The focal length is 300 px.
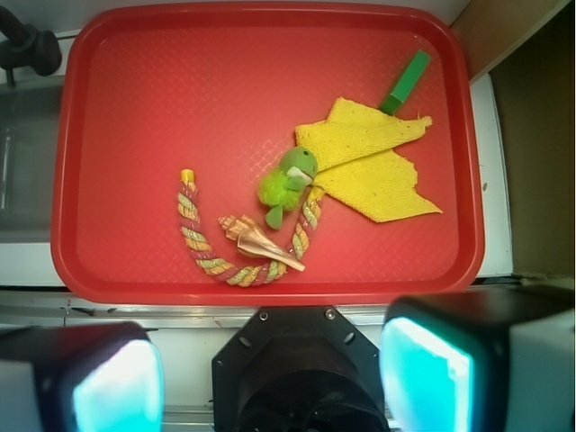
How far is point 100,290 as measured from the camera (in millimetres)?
266

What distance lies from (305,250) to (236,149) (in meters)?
0.119

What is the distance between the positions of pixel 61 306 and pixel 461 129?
43.4cm

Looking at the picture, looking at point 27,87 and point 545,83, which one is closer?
point 545,83

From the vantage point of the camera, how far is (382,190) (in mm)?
288

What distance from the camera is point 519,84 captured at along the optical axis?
0.276 m

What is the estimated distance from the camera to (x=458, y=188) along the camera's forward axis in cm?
29.2

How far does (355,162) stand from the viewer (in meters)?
0.289

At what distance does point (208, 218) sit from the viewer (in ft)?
0.937

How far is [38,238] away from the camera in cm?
28.2

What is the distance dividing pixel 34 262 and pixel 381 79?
399 millimetres

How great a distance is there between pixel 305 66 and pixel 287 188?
0.463ft

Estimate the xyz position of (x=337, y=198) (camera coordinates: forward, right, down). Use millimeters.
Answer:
(287, 61, -21)

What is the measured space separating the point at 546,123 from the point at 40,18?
1.748 ft

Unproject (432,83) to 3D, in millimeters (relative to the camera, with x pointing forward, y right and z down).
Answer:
(304, 169, -146)

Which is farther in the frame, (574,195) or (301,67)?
(301,67)

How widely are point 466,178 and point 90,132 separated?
1.241ft

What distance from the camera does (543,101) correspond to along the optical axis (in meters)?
0.250

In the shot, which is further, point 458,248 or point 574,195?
point 458,248

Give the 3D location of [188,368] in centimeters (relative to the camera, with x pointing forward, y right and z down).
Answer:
(27.5, -8.0, 14.0)

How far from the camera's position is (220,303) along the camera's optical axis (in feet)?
0.878
